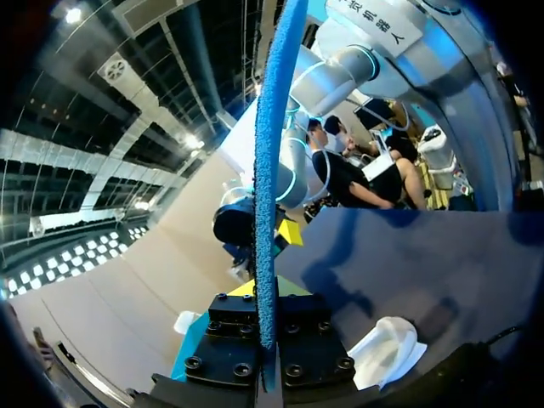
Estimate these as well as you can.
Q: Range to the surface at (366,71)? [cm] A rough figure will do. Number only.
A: 33
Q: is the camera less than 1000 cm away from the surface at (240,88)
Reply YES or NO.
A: YES
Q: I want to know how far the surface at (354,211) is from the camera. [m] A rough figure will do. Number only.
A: 0.74
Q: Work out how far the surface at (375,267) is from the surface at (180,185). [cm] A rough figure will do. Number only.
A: 751
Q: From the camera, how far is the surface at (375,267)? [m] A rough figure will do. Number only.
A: 0.40
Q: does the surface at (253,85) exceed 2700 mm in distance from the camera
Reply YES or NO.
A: YES
